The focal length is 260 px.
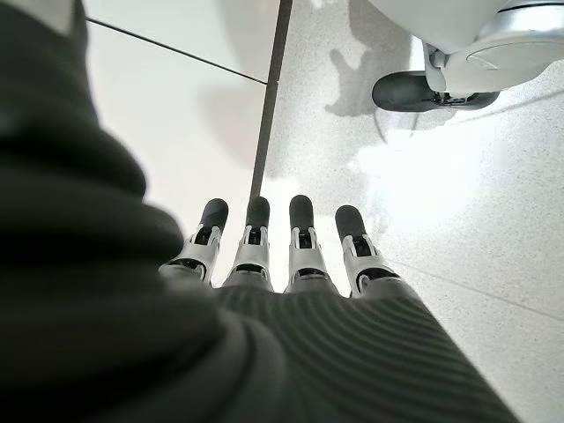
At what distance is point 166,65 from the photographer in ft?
0.918

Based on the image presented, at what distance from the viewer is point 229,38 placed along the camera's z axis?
13.82 inches

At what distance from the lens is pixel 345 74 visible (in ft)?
1.585

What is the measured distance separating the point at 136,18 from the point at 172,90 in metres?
0.071

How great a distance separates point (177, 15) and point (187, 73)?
0.055 metres

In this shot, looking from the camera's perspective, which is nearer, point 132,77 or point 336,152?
point 132,77

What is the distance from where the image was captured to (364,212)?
0.524m

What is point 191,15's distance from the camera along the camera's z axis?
11.36 inches

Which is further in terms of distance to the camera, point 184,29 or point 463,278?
point 463,278

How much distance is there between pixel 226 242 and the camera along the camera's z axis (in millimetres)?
494

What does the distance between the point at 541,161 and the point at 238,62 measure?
0.470 meters

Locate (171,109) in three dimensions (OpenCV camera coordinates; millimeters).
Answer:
(-101, -120, 300)

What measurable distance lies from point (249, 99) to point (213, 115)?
9.9 centimetres

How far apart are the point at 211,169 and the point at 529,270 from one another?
53.4 centimetres

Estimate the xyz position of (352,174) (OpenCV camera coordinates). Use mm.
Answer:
(185, -77, 520)

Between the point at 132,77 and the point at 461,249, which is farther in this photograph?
the point at 461,249

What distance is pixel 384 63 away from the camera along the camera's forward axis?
0.448 meters

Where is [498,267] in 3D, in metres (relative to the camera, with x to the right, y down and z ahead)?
(0.400, 0.090, 0.431)

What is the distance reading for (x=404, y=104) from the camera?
1.372 ft

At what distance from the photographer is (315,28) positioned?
0.486m

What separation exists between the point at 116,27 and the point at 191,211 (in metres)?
0.222
